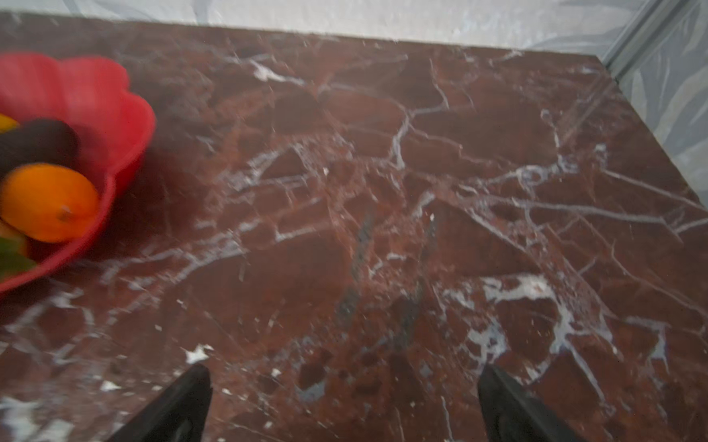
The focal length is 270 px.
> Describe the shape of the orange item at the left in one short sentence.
It is round, like a ball.
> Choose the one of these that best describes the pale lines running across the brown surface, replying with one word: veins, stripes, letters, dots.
Veins
> I'd like the distance from the camera to pixel (51, 130). I need it in millimeters. A rough figure will do.
208 mm
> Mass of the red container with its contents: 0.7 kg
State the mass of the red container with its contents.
0.7 kg
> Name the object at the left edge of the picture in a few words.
A red bowl holding fruit-like items
> Is it the case that the small orange ball at (49, 201) is closer to the camera than pixel (319, 86)? Reply YES or NO.
YES
